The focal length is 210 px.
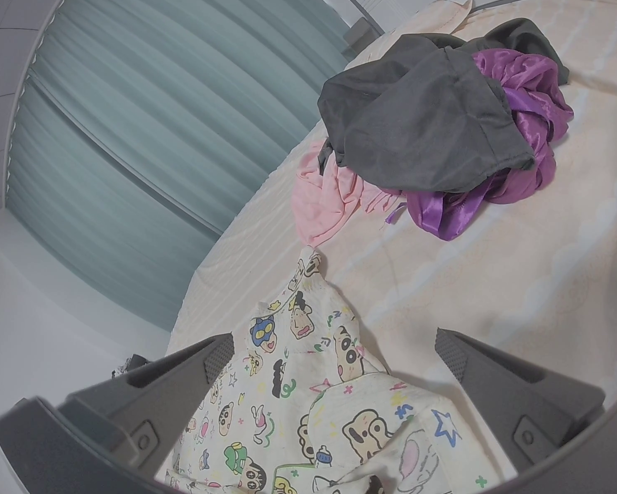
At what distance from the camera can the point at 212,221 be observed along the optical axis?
1.568m

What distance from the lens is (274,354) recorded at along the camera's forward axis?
0.878 feet

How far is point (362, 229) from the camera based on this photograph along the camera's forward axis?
276 millimetres

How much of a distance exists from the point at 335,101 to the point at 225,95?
4.247ft

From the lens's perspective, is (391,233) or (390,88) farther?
(391,233)

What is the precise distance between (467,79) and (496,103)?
0.028m

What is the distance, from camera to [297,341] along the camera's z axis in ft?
0.732

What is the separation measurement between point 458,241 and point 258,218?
0.705 metres

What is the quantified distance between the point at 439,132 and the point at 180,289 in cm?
222.1

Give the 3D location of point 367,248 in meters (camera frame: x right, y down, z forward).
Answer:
(0.070, 0.003, 0.250)

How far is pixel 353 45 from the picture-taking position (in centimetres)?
96.2

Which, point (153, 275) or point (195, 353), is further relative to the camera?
point (153, 275)

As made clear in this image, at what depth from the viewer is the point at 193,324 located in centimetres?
74.0

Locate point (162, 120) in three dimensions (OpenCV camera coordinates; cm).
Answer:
(-100.3, -81.4, 114.0)

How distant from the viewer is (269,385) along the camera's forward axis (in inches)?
9.57

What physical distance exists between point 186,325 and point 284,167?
823 mm

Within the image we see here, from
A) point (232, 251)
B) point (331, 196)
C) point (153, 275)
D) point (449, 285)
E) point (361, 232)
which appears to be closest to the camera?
point (449, 285)

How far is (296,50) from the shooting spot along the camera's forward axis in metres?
1.052

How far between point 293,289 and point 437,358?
0.734 feet

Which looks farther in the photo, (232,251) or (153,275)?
(153,275)

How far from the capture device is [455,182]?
0.131 m

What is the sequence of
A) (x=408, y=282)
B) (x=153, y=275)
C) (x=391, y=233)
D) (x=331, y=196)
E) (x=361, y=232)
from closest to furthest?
1. (x=408, y=282)
2. (x=391, y=233)
3. (x=361, y=232)
4. (x=331, y=196)
5. (x=153, y=275)

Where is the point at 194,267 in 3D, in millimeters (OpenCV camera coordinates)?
(-993, 191, 1764)
